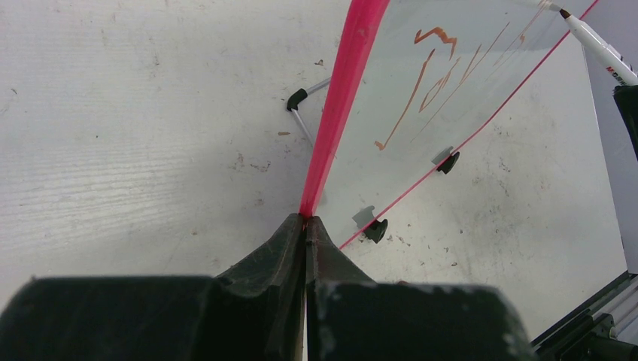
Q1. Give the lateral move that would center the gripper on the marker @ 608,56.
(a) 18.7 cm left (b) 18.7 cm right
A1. b

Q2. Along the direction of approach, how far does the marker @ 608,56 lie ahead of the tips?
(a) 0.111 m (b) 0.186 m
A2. a

